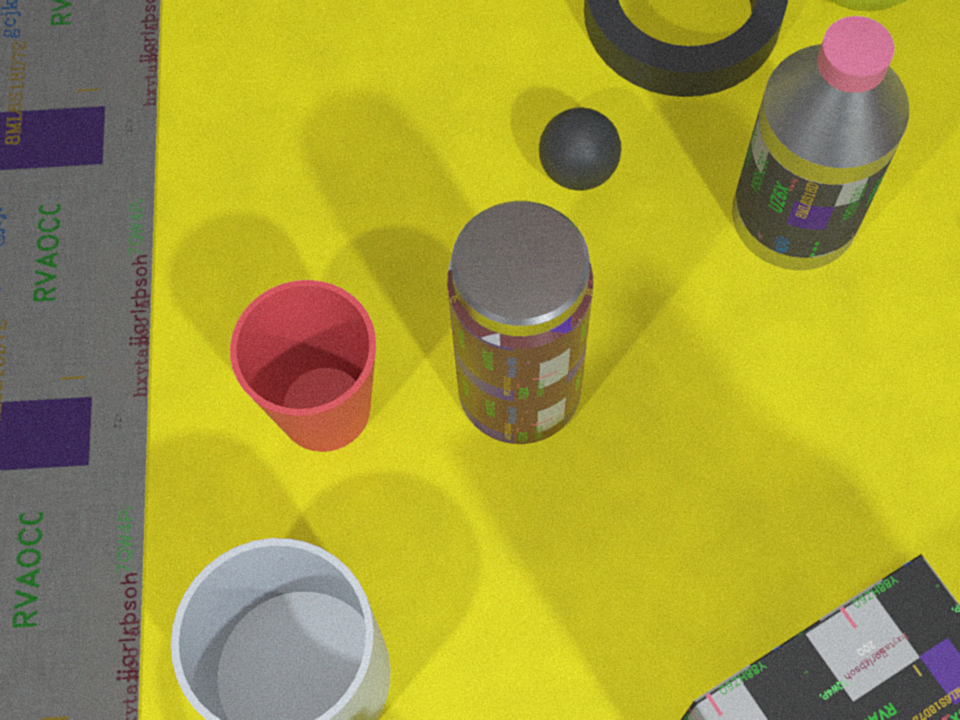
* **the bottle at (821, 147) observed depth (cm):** 65.6
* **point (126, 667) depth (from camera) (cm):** 129.6
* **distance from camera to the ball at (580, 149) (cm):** 74.2
